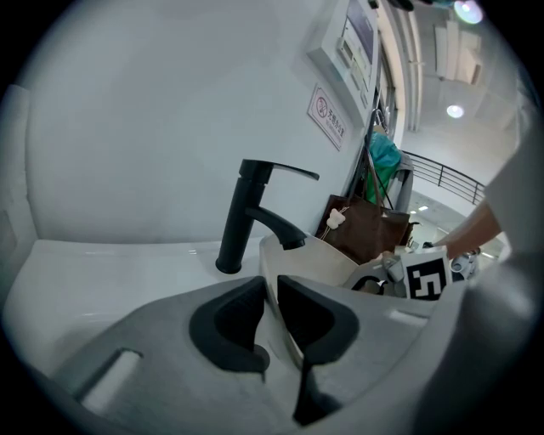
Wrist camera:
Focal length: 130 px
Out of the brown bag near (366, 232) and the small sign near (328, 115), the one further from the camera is the brown bag.
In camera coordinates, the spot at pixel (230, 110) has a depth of 19cm.
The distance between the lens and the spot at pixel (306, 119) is 30cm.
